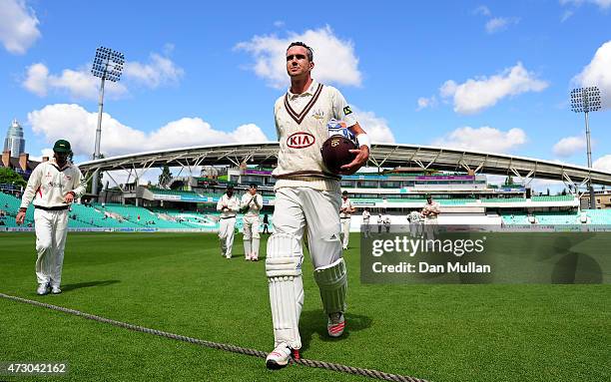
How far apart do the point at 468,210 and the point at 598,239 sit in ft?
167

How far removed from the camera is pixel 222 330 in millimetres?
4188

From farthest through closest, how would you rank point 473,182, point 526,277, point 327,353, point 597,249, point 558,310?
1. point 473,182
2. point 597,249
3. point 526,277
4. point 558,310
5. point 327,353

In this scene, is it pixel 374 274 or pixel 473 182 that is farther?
pixel 473 182

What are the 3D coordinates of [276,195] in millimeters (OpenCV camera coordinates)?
(-266, 45, 3822)

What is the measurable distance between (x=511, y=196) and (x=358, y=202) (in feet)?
90.6

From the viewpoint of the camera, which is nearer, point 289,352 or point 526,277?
point 289,352

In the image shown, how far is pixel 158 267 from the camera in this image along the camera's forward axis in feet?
34.3

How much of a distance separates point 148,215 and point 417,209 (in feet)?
148

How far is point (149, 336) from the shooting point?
3.92 m

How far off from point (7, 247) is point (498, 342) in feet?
64.2

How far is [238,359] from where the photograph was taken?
3.25 m

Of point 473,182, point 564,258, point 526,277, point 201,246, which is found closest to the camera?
point 526,277

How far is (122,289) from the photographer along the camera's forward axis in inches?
273

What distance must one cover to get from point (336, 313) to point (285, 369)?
0.98m

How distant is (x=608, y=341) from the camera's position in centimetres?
374

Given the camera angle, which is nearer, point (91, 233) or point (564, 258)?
point (564, 258)

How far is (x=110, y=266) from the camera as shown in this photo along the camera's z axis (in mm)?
10789

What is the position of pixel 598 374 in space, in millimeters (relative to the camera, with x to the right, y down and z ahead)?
(1996, 1251, 2887)

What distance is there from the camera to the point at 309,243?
3.77 m

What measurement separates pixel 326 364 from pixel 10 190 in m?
71.1

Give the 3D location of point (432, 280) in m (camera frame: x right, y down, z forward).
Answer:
(2.33, 1.64, 7.75)

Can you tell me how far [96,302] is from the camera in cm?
574
